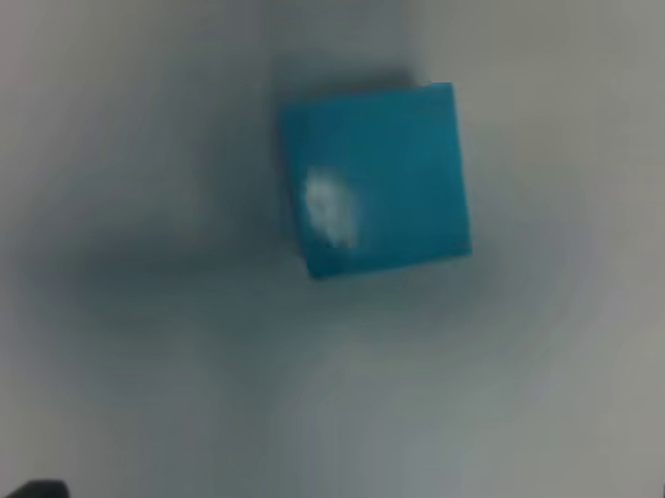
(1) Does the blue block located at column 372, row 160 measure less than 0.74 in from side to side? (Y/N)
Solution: N.
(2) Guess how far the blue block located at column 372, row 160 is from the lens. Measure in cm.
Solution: ~18.8 cm.
